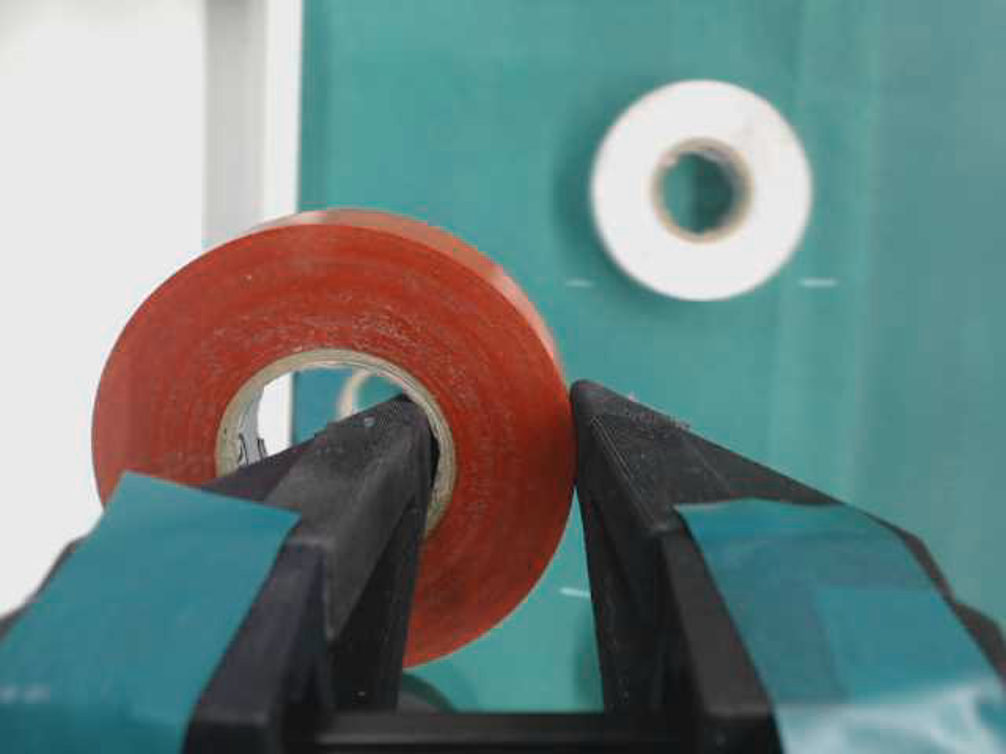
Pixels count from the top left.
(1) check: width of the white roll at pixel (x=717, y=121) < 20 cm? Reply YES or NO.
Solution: YES
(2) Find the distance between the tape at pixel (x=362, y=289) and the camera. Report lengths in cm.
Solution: 13.6 cm
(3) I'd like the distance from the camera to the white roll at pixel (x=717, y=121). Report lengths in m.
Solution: 0.353 m
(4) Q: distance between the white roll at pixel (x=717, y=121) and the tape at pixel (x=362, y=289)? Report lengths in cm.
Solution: 25.0 cm
